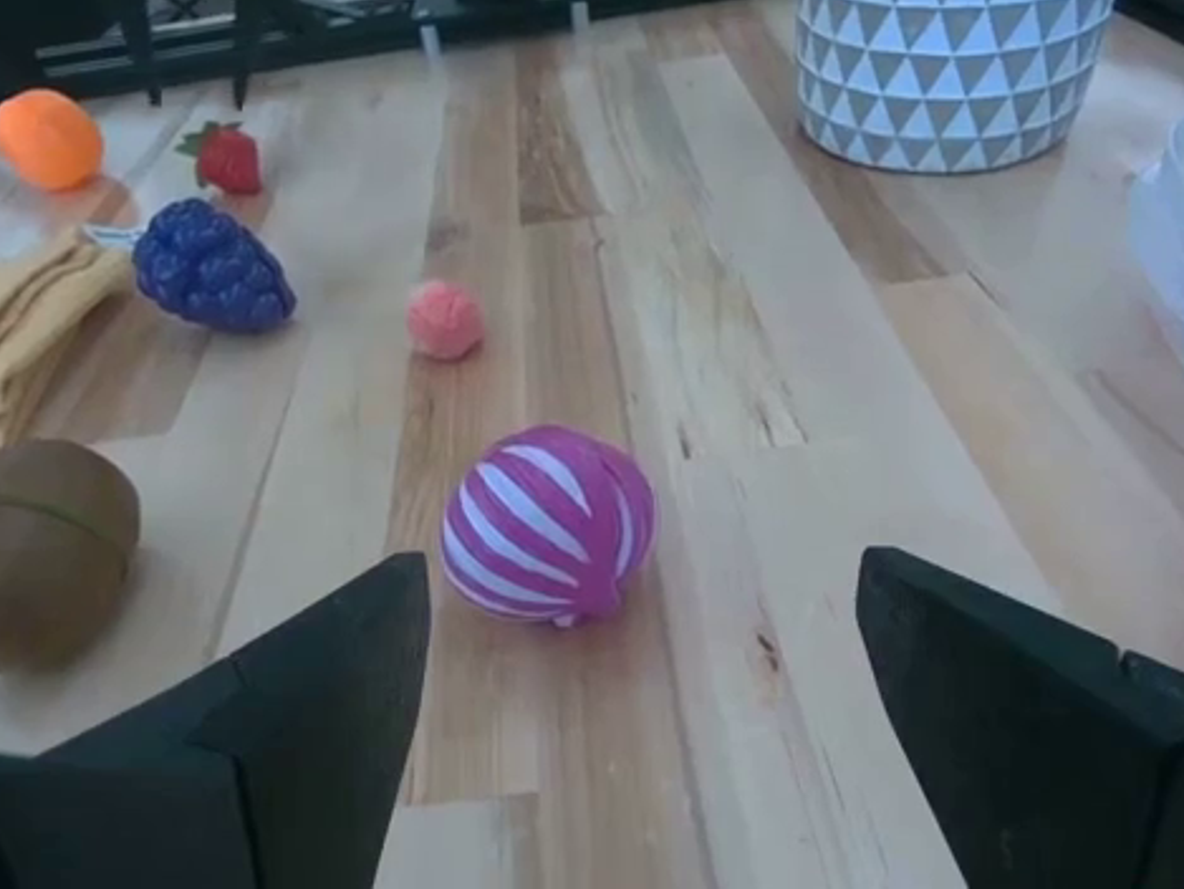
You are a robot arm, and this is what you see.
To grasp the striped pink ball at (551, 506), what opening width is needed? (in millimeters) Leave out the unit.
46
